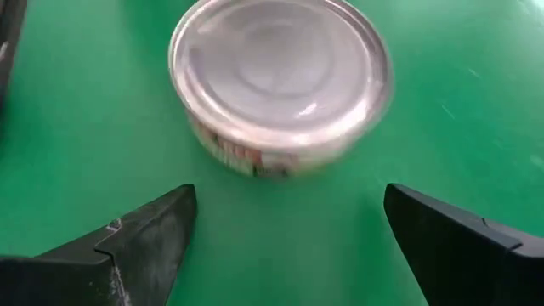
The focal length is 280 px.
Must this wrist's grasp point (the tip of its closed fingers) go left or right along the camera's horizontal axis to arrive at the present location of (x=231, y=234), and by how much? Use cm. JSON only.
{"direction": "left", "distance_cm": 2.6}

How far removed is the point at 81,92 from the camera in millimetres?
137

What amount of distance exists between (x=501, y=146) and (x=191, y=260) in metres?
0.158

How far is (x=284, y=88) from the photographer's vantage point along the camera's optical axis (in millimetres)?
96

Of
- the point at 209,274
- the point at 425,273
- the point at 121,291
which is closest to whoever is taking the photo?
the point at 121,291

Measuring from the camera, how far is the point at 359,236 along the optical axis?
115mm

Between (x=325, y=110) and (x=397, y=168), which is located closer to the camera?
(x=325, y=110)

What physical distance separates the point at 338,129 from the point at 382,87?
24 millimetres

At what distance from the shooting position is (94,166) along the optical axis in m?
0.121

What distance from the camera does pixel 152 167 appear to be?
122mm

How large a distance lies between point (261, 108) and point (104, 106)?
0.088 m

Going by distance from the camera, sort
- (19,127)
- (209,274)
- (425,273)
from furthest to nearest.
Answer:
(19,127), (209,274), (425,273)

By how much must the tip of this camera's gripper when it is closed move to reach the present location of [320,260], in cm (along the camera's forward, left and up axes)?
(0.1, -1.0, -2.4)

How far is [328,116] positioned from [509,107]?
0.416 feet

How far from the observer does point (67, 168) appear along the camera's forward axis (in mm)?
119

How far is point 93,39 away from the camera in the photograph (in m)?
0.152

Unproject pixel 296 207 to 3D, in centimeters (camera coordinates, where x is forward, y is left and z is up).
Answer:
(11.9, -1.1, -2.4)

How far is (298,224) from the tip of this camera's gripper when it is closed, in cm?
1.4

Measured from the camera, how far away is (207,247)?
0.360 ft

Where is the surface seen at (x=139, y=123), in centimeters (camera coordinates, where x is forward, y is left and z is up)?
(13.1, 6.2, 1.4)

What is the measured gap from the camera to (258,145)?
90mm

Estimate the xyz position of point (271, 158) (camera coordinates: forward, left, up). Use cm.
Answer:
(9.8, 0.0, -0.2)

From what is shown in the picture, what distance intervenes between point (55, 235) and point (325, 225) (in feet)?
0.353

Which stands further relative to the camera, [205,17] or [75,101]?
[75,101]

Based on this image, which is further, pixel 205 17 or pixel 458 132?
pixel 458 132

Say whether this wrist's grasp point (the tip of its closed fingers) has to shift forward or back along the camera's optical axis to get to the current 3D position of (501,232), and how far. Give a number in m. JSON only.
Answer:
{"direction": "back", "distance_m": 0.041}

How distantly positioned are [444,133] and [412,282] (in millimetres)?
76
